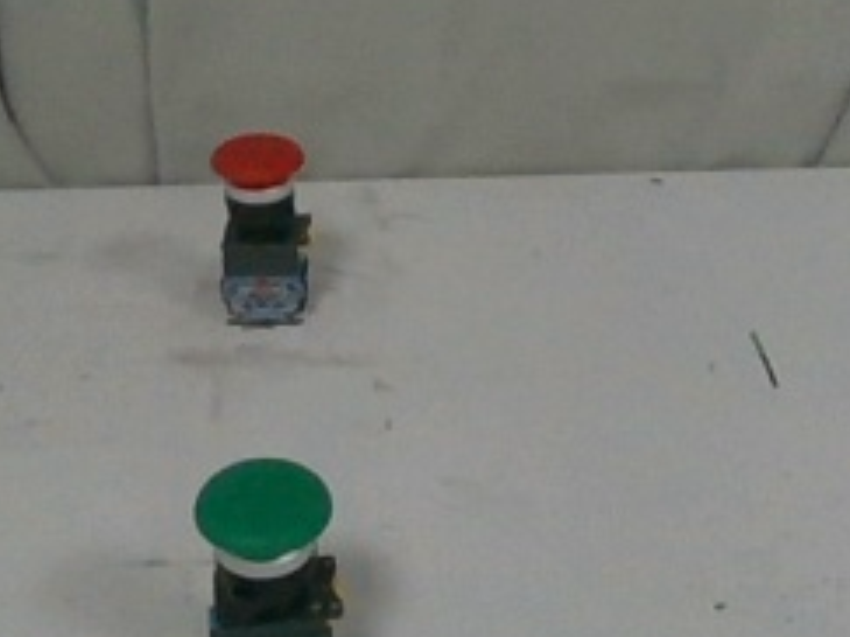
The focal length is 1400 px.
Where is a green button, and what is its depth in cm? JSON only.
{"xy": [264, 505], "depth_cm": 41.0}
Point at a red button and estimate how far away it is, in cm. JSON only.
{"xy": [246, 162], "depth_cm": 56.2}
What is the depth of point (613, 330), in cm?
58.8
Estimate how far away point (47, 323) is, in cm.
60.5
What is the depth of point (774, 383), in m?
0.555
